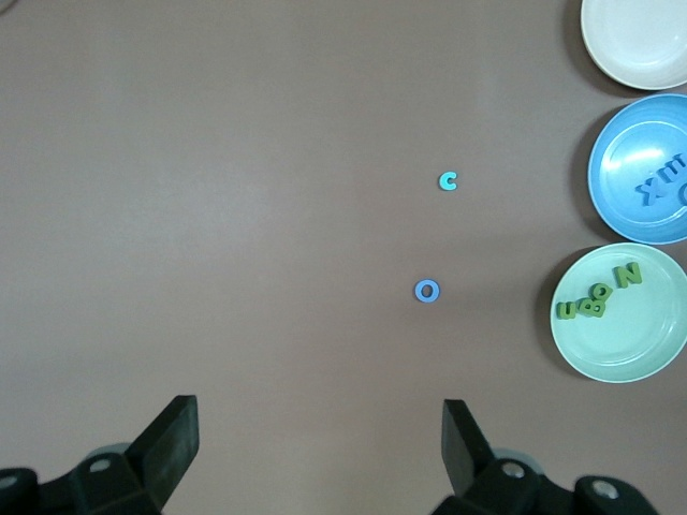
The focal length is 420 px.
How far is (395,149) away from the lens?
22.70 inches

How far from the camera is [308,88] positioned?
1.869 feet

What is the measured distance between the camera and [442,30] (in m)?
0.560

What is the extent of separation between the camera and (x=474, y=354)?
1.987 ft

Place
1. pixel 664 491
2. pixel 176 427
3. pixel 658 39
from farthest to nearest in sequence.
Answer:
pixel 664 491 → pixel 658 39 → pixel 176 427

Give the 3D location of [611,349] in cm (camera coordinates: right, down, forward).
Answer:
(38.0, 12.5, 59.3)

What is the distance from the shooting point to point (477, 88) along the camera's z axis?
56.7 centimetres

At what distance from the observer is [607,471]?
0.621 meters

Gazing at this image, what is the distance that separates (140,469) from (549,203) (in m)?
0.595

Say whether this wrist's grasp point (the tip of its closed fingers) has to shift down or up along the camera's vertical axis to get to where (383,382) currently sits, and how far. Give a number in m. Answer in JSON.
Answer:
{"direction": "down", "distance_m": 0.115}

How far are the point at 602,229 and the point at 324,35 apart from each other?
0.471 m

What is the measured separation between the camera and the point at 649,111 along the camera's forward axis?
0.554 metres

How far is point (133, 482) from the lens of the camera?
100 mm

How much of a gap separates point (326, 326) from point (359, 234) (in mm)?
142

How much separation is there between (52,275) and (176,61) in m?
0.356

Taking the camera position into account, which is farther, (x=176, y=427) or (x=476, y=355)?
(x=476, y=355)

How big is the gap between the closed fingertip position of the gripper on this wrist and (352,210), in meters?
0.444

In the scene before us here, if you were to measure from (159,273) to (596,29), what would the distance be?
0.691 meters

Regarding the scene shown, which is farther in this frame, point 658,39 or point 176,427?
point 658,39

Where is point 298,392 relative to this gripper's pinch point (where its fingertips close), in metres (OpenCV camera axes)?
(-0.061, 0.131, 0.452)

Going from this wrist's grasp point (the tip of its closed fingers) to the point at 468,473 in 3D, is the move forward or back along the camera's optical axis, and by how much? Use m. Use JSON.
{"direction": "back", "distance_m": 0.048}

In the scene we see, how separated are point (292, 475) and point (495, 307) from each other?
0.397m

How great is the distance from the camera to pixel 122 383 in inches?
24.38

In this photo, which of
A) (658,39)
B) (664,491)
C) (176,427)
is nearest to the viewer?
(176,427)

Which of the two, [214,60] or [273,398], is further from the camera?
[273,398]

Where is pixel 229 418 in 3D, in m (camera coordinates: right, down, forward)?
(-0.177, 0.236, 0.623)

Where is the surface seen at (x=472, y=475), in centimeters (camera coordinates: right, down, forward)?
(3.4, 5.8, 11.3)
